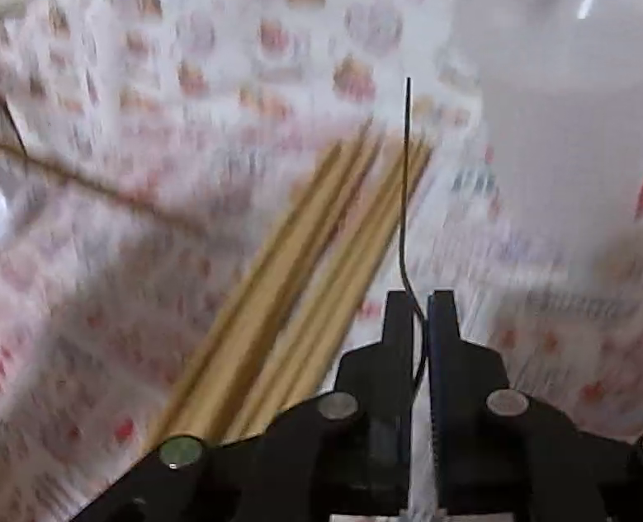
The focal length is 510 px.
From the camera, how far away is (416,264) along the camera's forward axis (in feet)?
0.737

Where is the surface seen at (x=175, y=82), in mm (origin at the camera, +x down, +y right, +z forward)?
(-134, -119, 369)

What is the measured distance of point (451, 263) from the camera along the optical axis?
21.8 cm

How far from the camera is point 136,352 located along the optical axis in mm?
241

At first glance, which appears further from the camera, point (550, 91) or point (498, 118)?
point (498, 118)

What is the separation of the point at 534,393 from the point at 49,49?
1.603 ft

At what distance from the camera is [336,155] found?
0.993ft

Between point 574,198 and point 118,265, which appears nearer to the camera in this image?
point 574,198

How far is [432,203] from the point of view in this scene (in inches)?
9.73

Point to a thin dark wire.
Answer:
(404, 199)

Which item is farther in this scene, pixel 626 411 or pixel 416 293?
pixel 416 293

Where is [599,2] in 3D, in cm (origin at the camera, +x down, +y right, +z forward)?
(-10.8, 11.5, 16.9)

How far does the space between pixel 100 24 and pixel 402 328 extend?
368 mm

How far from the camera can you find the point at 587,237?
0.191 metres

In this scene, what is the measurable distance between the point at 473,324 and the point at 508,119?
8.1 cm

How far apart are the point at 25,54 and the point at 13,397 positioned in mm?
373

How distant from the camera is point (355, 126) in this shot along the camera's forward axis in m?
0.318

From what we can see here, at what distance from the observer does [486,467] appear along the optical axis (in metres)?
0.072

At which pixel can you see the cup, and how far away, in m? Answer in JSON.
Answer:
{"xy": [574, 112], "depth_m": 0.143}
